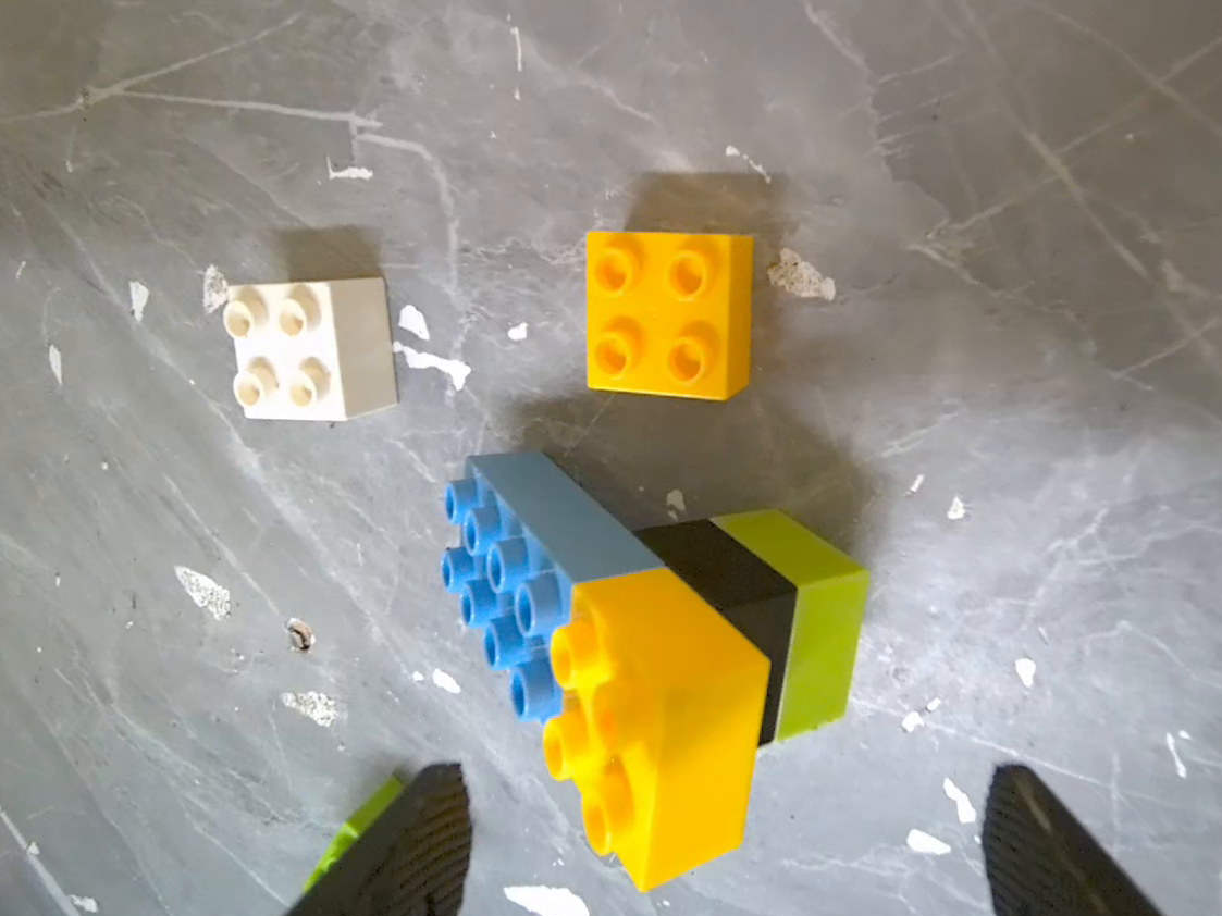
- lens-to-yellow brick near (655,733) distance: 4 in
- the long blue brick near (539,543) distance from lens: 5 in
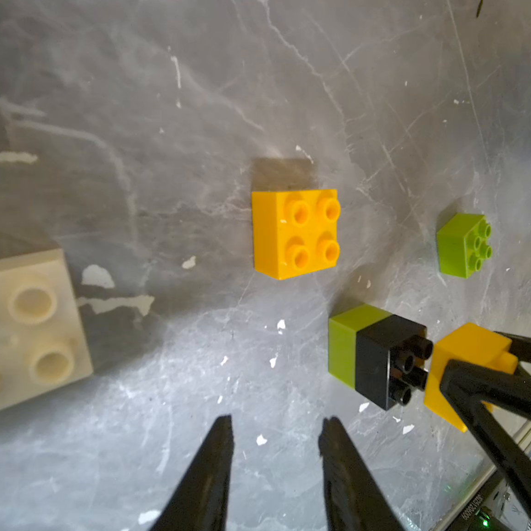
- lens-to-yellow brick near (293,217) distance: 4 in
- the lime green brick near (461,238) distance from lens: 8 in
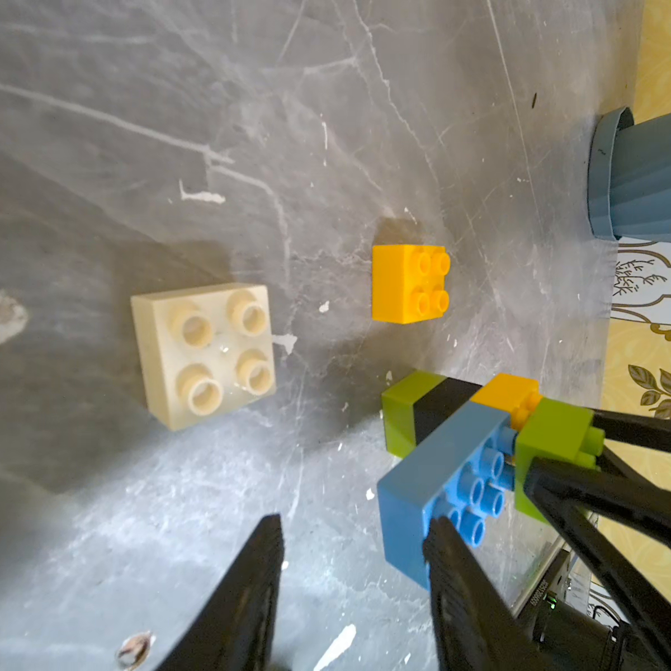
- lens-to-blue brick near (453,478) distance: 5 in
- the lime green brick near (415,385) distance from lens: 7 in
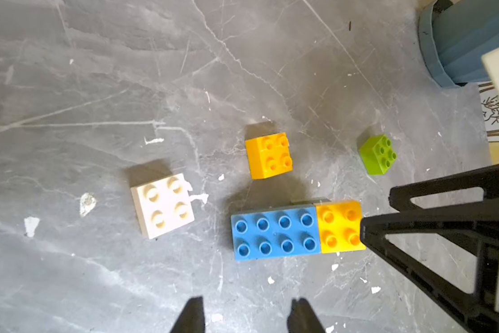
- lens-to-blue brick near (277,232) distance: 9 in
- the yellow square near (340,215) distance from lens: 9 in
